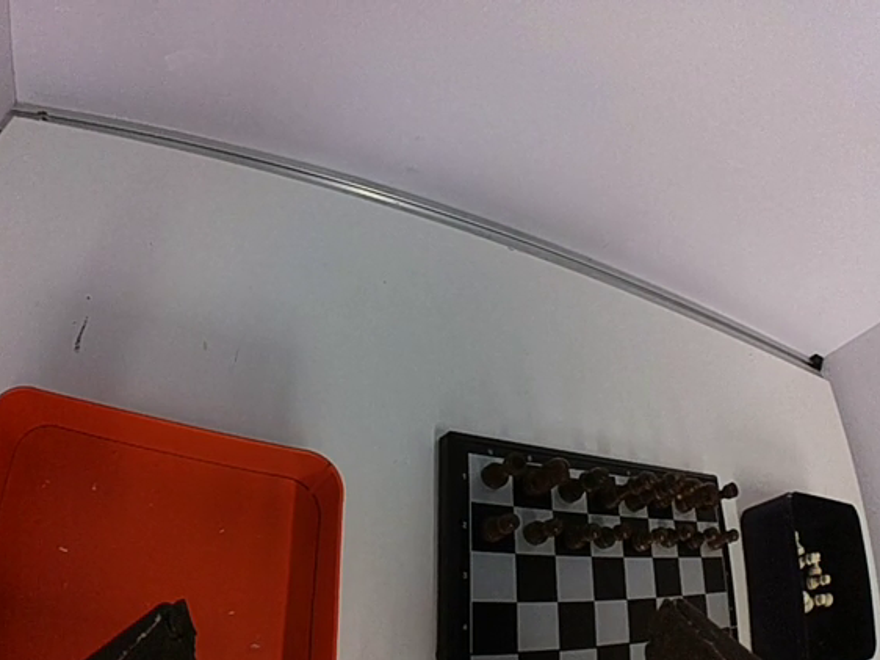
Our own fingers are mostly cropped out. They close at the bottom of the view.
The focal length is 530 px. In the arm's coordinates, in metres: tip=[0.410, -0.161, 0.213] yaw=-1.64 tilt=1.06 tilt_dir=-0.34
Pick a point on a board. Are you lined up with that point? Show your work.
Board: at (542, 626)
Where the gripper would land if lowered straight down: (257, 644)
Gap right in the image ≈ 0.171 m
Gap up in the image ≈ 0.017 m
Image right, in the arm's axes = (cos(yaw), sin(yaw)) = (cos(-1.64), sin(-1.64)) = (-0.069, -0.998)
Image up, in the arm's axes = (-sin(yaw), cos(yaw)) = (0.998, -0.069)
Move = gap right · image right + gap up · image up = 0.171 · (-0.069, -0.998) + 0.017 · (0.998, -0.069) = (0.005, -0.172) m
New position = tip + move = (0.410, -0.161) + (0.005, -0.172) = (0.415, -0.333) m
Length of the move = √(0.005² + (-0.172)²) = 0.172 m
Lined up (within 0.02 m)? 0.172 ≥ 0.02, so no
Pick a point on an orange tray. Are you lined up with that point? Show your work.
Orange tray: at (97, 513)
Where the gripper would land if lowered straight down: (257, 644)
Gap right in the image ≈ -0.096 m
Gap up in the image ≈ 0.056 m
Image right, in the arm's axes = (cos(yaw), sin(yaw)) = (cos(-1.64), sin(-1.64)) = (-0.069, -0.998)
Image up, in the arm's axes = (-sin(yaw), cos(yaw)) = (0.998, -0.069)
Move = gap right · image right + gap up · image up = -0.096 · (-0.069, -0.998) + 0.056 · (0.998, -0.069) = (0.063, 0.092) m
New position = tip + move = (0.410, -0.161) + (0.063, 0.092) = (0.473, -0.069) m
Length of the move = √(0.063² + 0.092²) = 0.112 m
Lined up (within 0.02 m)? 0.112 ≥ 0.02, so no
